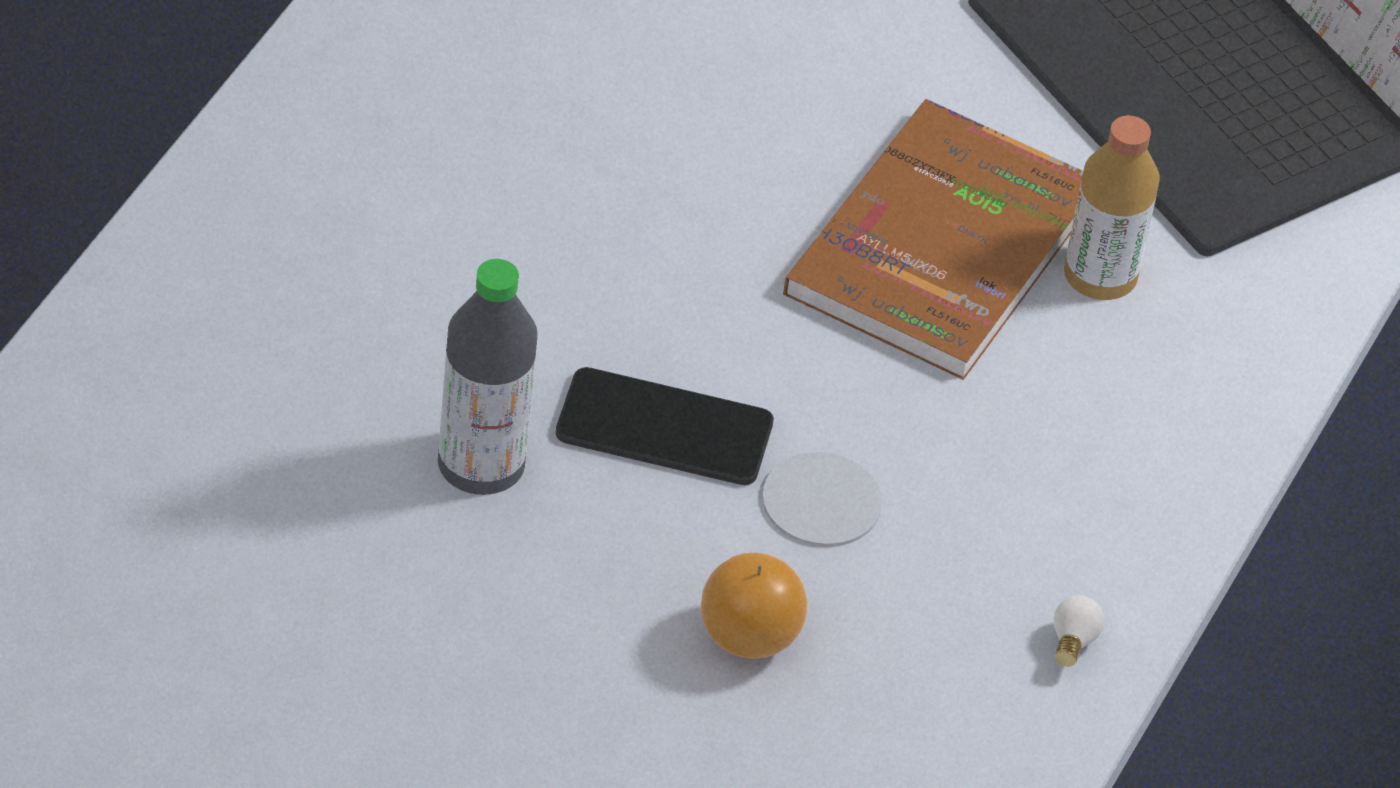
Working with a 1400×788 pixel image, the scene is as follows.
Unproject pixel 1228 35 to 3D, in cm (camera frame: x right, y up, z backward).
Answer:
(42.3, 28.7, -436.8)

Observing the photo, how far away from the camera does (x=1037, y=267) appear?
164.52 inches

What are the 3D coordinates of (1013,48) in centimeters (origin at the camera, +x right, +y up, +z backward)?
(25.0, 27.5, -434.5)

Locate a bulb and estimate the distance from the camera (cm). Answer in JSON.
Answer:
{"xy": [1076, 627], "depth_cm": 392.6}

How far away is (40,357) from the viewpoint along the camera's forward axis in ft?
13.285

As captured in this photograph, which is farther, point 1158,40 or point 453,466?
point 1158,40

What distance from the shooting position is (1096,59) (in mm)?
4337

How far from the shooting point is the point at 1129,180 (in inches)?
161.16

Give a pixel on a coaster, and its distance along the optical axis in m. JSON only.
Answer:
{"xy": [822, 499], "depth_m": 4.019}

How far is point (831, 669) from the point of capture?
3919mm

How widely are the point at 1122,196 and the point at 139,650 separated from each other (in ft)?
2.687

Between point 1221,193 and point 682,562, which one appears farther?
point 1221,193

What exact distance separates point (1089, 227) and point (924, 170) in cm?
16.1

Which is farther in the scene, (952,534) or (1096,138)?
(1096,138)

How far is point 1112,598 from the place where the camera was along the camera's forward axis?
3.986 metres

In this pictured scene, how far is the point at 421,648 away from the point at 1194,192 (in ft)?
2.496

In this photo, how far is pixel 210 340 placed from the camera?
4.075 metres

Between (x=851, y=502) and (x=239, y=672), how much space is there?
1.567 feet

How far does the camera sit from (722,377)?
4095 millimetres
